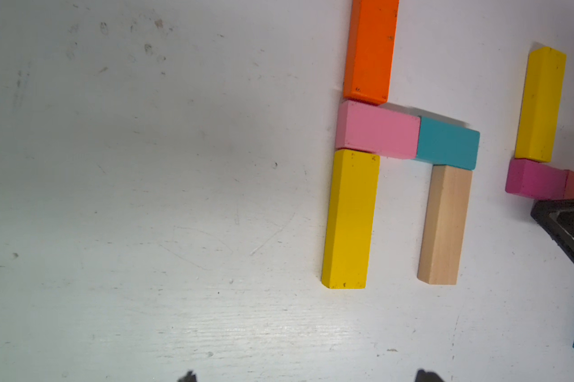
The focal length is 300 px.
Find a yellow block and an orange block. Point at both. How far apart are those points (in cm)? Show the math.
Yellow block: at (345, 248), depth ~ 20.7 cm
Orange block: at (369, 39), depth ~ 19.7 cm
Gap across the image ~ 13.0 cm
Depth gap = 20.7 - 19.7 = 1.0 cm
Total distance = sqrt(gap across the image**2 + depth gap**2) = sqrt(13.0**2 + 1.0**2) = 13.0 cm
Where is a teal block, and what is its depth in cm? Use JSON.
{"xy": [447, 142], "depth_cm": 22.7}
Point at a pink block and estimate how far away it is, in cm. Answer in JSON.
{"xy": [372, 129], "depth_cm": 20.3}
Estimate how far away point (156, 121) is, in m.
0.170
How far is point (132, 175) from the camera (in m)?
0.169
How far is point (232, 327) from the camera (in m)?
0.199
